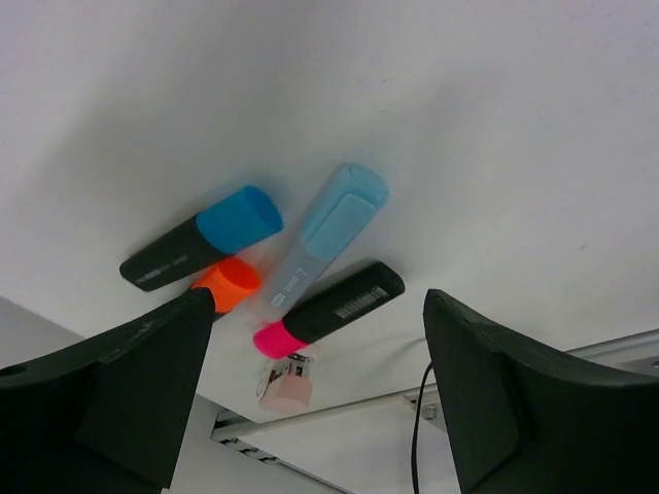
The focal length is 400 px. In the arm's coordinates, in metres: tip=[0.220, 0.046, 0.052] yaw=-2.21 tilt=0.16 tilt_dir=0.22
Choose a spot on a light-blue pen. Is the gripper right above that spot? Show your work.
Light-blue pen: at (355, 195)
Going straight down, the gripper lands at: (328, 231)
Offset right in the image: about 0.011 m
Offset up in the image: about 0.020 m
Image right, in the arm's axes = (cos(yaw), sin(yaw)) = (cos(-2.21), sin(-2.21)) = (-0.597, -0.803)
Image up, in the arm's axes = (-sin(yaw), cos(yaw)) = (0.803, -0.597)
Move = offset right * image right + offset up * image up = 0.011 * (-0.597, -0.803) + 0.020 * (0.803, -0.597) = (0.009, -0.021) m
Target = tip + move = (0.220, 0.046) + (0.009, -0.021) = (0.229, 0.025) m
Length of the move = sqrt(0.009^2 + (-0.021)^2) = 0.023 m
Lined up (within 0.02 m)? 0.023 >= 0.02, so no
